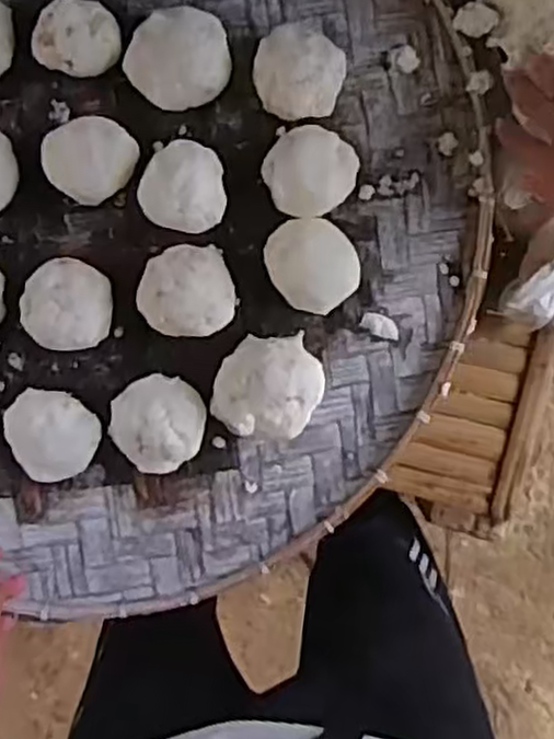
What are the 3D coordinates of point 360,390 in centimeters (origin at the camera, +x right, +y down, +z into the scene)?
(7.0, 1.4, 70.0)

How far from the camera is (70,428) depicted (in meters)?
0.642

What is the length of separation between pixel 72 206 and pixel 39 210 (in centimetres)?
3.1

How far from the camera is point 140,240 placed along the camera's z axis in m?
0.672

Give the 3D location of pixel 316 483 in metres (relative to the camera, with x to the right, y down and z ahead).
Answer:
(0.032, 0.095, 0.711)

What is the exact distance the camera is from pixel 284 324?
66.2cm

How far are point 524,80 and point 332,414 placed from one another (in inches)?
12.29

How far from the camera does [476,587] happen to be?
139.6 centimetres

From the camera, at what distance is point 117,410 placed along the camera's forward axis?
0.658 metres

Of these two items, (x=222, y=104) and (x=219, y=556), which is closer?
(x=222, y=104)

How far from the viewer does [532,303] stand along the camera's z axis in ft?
2.824

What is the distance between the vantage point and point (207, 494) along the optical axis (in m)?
0.706

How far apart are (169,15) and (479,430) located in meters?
0.575

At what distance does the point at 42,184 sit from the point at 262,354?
24.2 cm

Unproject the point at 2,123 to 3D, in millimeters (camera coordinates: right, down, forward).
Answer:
(-245, -220, 658)

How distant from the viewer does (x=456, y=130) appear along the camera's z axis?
2.190 ft

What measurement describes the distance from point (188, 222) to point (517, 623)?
104.4cm

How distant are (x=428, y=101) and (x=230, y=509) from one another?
39.1cm

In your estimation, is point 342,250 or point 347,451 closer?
point 342,250

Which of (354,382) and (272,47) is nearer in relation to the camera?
(272,47)

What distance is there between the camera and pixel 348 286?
25.23 inches
